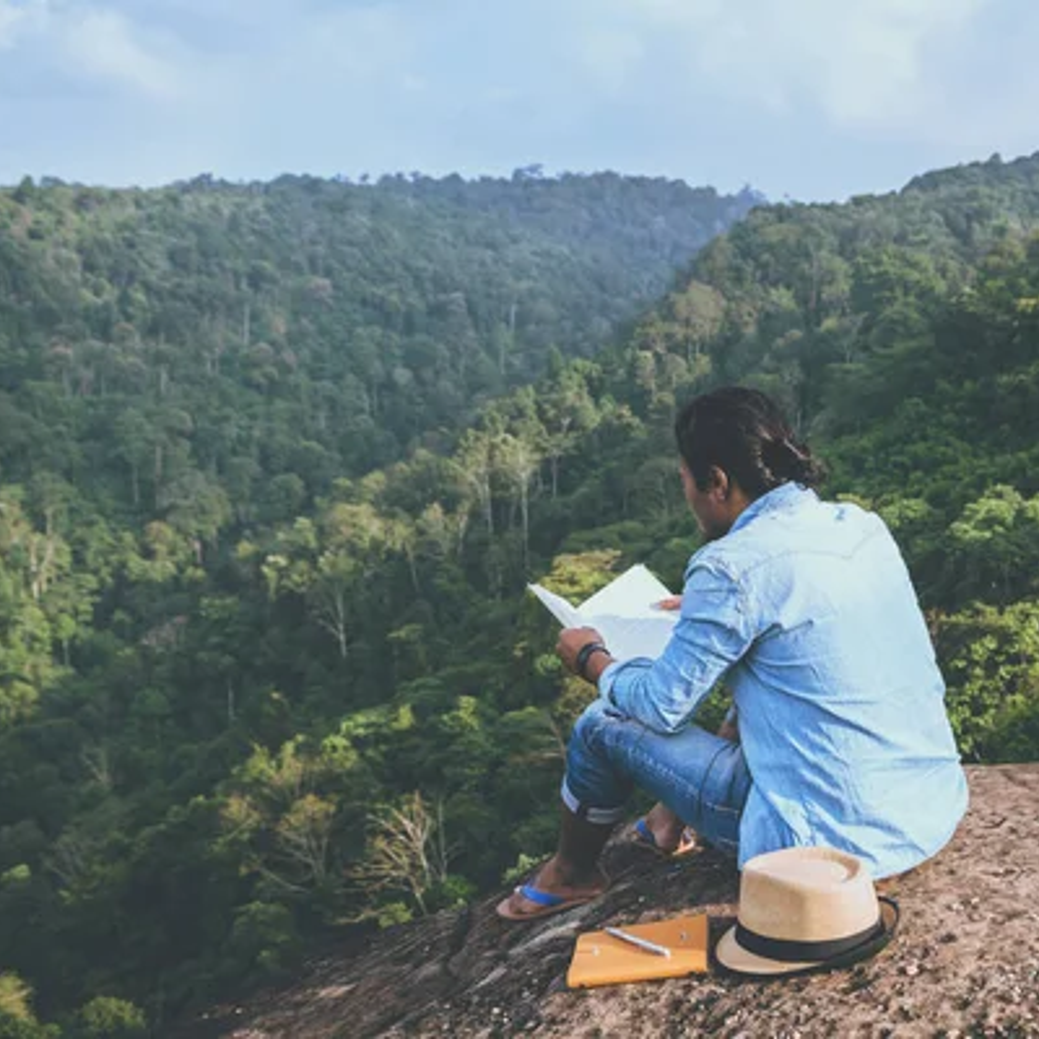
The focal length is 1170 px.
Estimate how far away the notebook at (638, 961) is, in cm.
280.1
